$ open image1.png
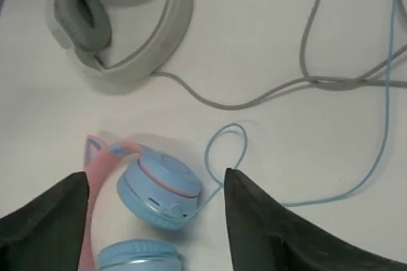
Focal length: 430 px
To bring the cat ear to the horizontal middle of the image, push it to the right.
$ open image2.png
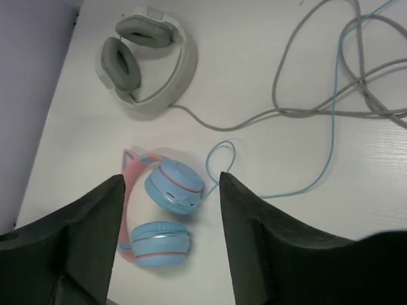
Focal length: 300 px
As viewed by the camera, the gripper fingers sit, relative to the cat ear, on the right.
